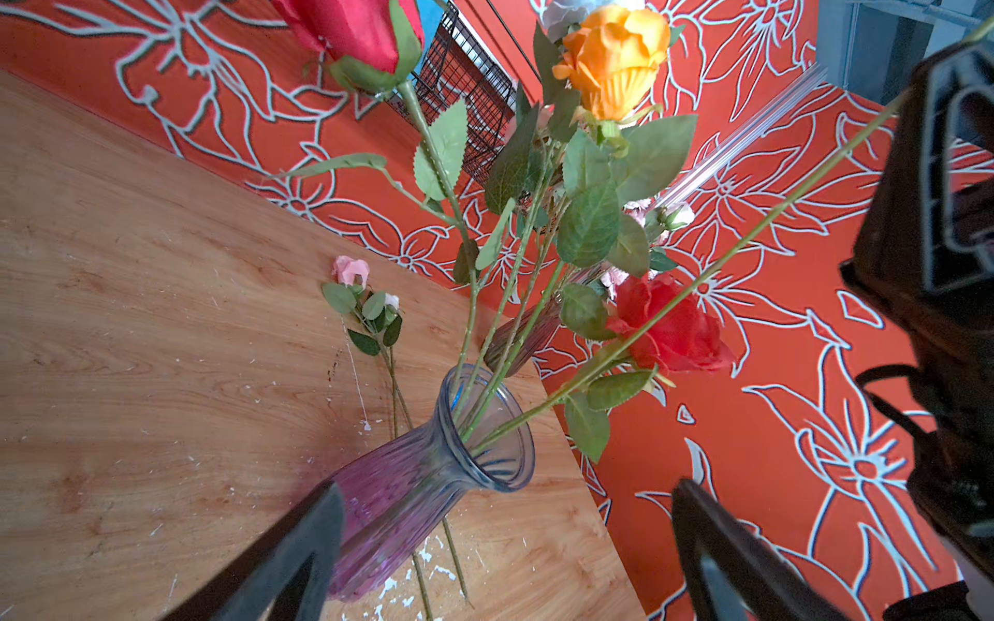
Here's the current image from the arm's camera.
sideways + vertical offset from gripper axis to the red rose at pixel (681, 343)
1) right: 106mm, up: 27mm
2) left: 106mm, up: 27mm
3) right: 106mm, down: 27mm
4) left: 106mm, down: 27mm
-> 3
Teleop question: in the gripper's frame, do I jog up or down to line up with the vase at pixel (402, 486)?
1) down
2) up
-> 1
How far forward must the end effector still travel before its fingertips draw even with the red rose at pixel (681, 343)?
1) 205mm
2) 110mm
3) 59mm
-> 2
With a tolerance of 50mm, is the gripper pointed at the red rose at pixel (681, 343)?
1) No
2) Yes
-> 1
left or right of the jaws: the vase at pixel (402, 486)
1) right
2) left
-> 2
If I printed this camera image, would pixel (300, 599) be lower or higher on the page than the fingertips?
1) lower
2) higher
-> 1
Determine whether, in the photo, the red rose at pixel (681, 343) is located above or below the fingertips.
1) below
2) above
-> 2
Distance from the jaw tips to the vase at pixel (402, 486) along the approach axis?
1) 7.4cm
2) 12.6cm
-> 2
